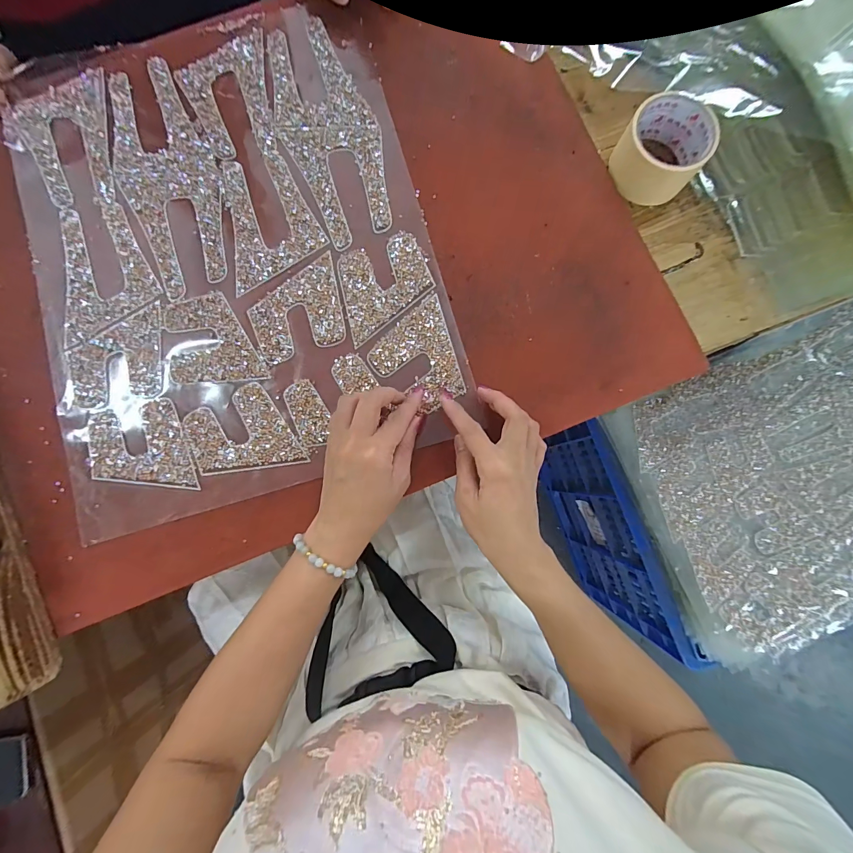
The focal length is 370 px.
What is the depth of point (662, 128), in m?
0.366
